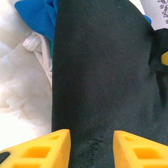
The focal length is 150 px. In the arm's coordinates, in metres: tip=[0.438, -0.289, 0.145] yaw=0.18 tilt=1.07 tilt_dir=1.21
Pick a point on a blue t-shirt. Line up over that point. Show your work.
Blue t-shirt: at (37, 12)
Going straight down, the gripper lands at: (18, 140)
Error right in the image ≈ -0.020 m (measured in the arm's xy plane; from this camera angle, the point appears right of the landing spot)
Error up in the image ≈ 0.155 m
Image right, in the arm's axes = (cos(yaw), sin(yaw)) = (cos(0.18), sin(0.18)) = (0.984, 0.179)
Image up, in the arm's axes = (-sin(yaw), cos(yaw)) = (-0.179, 0.984)
Move = error right × image right + error up × image up = -0.020 × (0.984, 0.179) + 0.155 × (-0.179, 0.984) = (-0.047, 0.149) m
Goal = tip + move = (0.438, -0.289) + (-0.047, 0.149) = (0.391, -0.140) m
Length of the move = √((-0.047)² + 0.149²) = 0.156 m
Lined up to begin with (within 0.02 m)? 0.156 ≥ 0.02, so no
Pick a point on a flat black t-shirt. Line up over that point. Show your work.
Flat black t-shirt: at (105, 64)
Going straight down, the gripper lands at: (18, 140)
Error right in the image ≈ 0.053 m
Error up in the image ≈ 0.084 m
Image right, in the arm's axes = (cos(yaw), sin(yaw)) = (cos(0.18), sin(0.18)) = (0.984, 0.179)
Image up, in the arm's axes = (-sin(yaw), cos(yaw)) = (-0.179, 0.984)
Move = error right × image right + error up × image up = 0.053 × (0.984, 0.179) + 0.084 × (-0.179, 0.984) = (0.037, 0.092) m
Goal = tip + move = (0.438, -0.289) + (0.037, 0.092) = (0.475, -0.197) m
Length of the move = √(0.037² + 0.092²) = 0.099 m
Lined up to begin with (within 0.02 m)? 0.099 ≥ 0.02, so no
